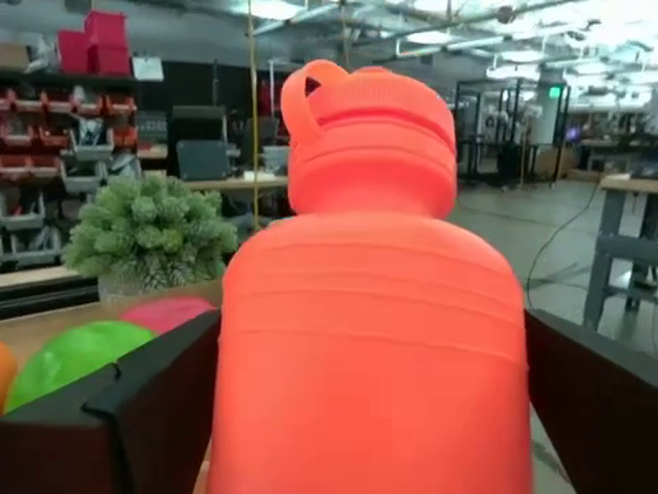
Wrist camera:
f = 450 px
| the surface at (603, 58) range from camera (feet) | 17.1 |
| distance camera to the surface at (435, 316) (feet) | 0.3 |
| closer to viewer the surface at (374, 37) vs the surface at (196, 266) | surface at (196, 266) |
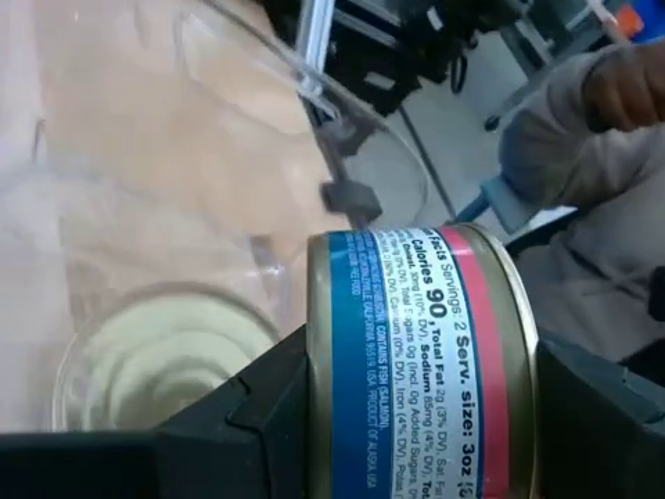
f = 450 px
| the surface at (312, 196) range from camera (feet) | 1.1 |
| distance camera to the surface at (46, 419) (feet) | 0.6 |
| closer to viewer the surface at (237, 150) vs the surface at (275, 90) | surface at (237, 150) |
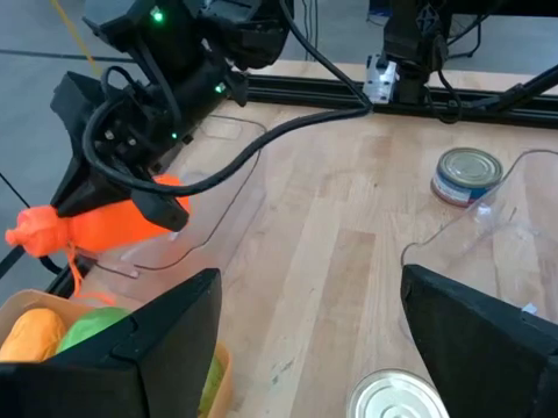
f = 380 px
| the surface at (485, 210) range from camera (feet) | 1.6 |
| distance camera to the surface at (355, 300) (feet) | 1.4 |
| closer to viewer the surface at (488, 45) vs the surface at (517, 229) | surface at (517, 229) |
